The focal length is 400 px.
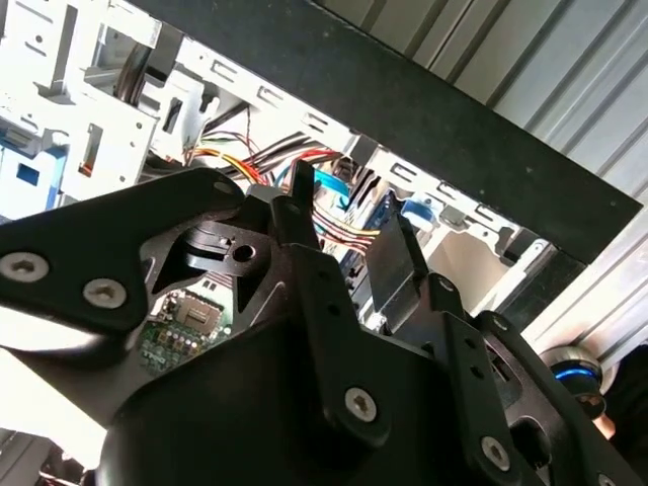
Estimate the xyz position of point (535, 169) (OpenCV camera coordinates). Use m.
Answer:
(0.096, -0.032, 0.179)

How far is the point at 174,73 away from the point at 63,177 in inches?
4.57

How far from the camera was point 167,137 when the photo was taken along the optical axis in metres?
0.302

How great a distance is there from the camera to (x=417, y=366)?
8.7 centimetres

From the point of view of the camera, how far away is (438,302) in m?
0.111

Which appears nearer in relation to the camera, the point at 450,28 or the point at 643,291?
the point at 450,28

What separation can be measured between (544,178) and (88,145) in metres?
0.220

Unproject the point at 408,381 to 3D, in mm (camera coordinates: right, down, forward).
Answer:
(18, 29, 82)

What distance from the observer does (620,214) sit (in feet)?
0.609

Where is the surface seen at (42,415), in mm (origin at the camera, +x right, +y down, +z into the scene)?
(-44, 27, 62)

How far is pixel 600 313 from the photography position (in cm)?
41.8

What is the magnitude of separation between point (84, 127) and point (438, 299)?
18.6cm

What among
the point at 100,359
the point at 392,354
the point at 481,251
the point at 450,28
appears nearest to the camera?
the point at 100,359

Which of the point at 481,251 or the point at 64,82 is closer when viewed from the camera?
the point at 64,82

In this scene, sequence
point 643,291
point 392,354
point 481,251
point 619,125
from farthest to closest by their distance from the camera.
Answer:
point 643,291, point 619,125, point 481,251, point 392,354

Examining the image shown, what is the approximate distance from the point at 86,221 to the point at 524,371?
0.107 meters

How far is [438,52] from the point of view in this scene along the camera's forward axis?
0.319m

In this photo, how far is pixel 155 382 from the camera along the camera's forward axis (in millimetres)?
61

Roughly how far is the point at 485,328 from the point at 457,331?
1.00 inches

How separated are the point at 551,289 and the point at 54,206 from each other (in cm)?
26.7

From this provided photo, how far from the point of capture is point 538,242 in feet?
0.660

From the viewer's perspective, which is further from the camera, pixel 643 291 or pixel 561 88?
pixel 643 291

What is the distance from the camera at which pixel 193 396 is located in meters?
0.061
